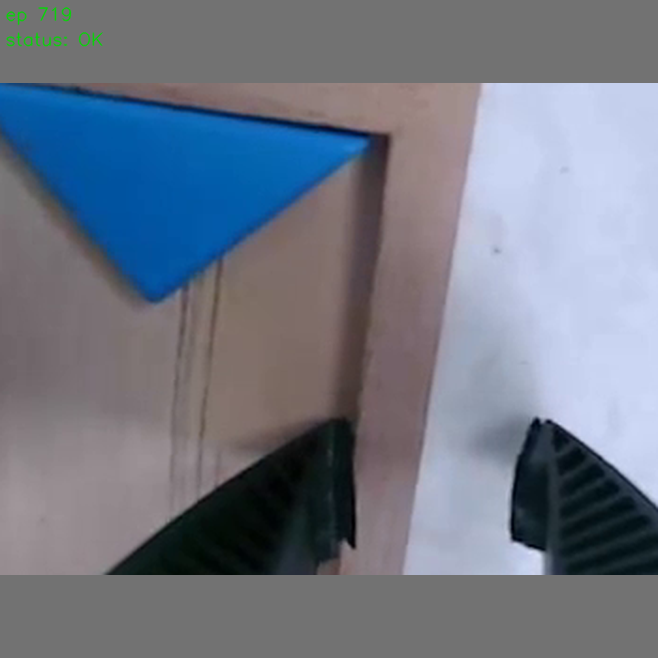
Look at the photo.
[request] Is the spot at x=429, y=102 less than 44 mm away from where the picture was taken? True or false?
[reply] False
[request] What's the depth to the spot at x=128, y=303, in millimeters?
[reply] About 117 mm
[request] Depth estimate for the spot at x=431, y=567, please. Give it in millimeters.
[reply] About 130 mm
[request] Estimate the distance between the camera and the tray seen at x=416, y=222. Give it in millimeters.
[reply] About 105 mm
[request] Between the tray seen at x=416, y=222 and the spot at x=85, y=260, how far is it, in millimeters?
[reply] About 44 mm
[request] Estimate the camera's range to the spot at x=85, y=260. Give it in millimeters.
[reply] About 116 mm
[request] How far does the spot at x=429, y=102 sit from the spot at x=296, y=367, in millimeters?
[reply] About 41 mm
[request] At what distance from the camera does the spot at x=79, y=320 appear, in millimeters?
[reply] About 119 mm
